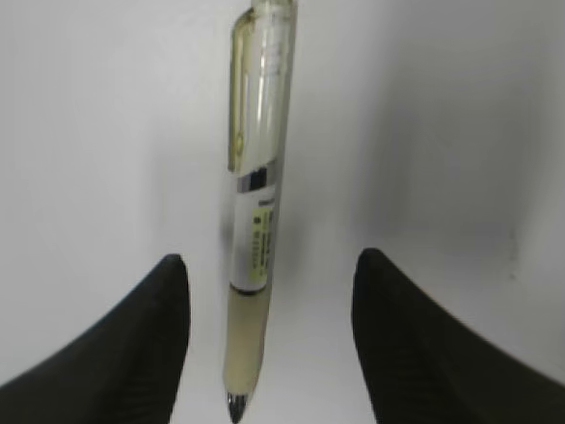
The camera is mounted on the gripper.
distance from camera to the pen at (254, 232) - 13.8 cm
deeper of point (382, 331) and point (266, 290) - Point (266, 290)
closer: point (516, 356) or point (375, 294) - Point (375, 294)
farther of point (164, 363) and point (396, 196) - Point (396, 196)
sensor-to-point (399, 384) distance - 8.9 cm
the pen at (254, 232) ↔ point (516, 356) distance - 9.6 cm
